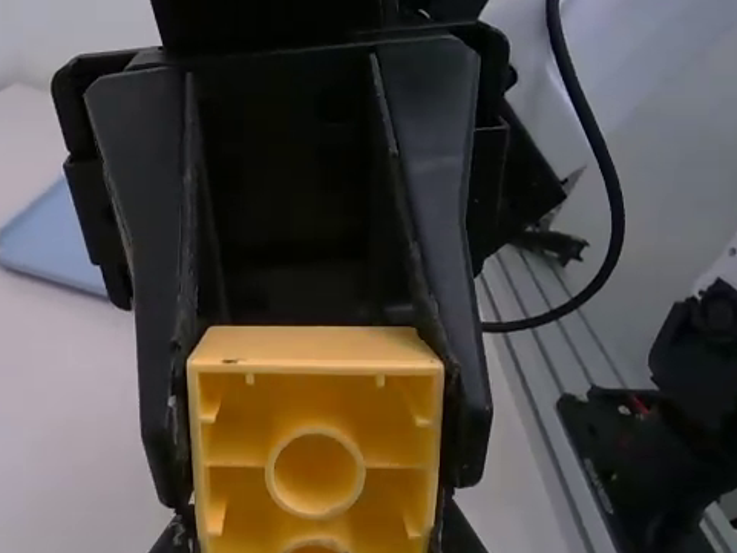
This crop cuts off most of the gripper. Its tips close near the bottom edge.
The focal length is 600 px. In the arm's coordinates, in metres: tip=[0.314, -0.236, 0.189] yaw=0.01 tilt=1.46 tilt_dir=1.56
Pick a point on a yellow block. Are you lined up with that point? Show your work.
Yellow block: pixel (317, 418)
Going straight down, the gripper lands at: (284, 538)
Gap right in the picture ~ -0.002 m
Gap up in the picture ~ -0.004 m
Picture right, in the arm's axes = (cos(yaw), sin(yaw)) = (cos(0.01), sin(0.01)) = (1.000, 0.010)
Picture up, in the arm's axes = (-sin(yaw), cos(yaw)) = (-0.010, 1.000)
Move = gap right * picture right + gap up * picture up = -0.002 * (1.000, 0.010) + (-0.004) * (-0.010, 1.000) = (-0.002, -0.004) m
Goal = tip + move = (0.314, -0.236) + (-0.002, -0.004) = (0.312, -0.240) m
Length of the move = sqrt((-0.002)**2 + (-0.004)**2) = 0.004 m
Lined up (within 0.02 m)? 0.004 < 0.02, so yes
